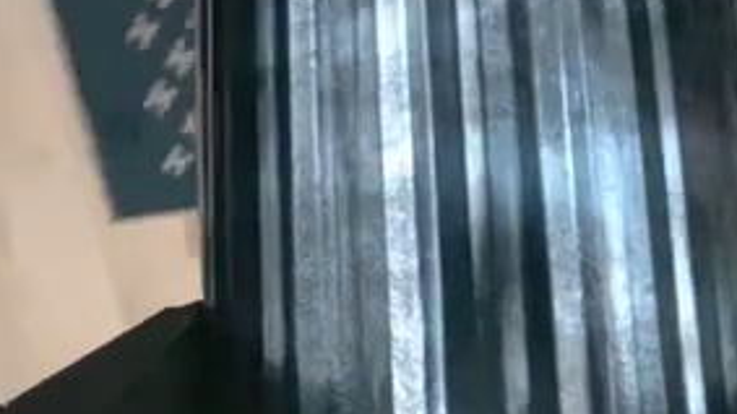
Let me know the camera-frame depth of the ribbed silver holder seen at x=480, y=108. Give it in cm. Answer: Around 8.3 centimetres.
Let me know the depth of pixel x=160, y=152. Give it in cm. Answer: Around 21.1 centimetres.
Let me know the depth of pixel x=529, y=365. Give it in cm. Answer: Around 7.9 centimetres.
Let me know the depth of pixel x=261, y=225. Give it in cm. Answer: Around 9.2 centimetres.
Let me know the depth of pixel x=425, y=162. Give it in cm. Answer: Around 8.4 centimetres.
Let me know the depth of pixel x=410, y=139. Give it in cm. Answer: Around 8.4 centimetres.
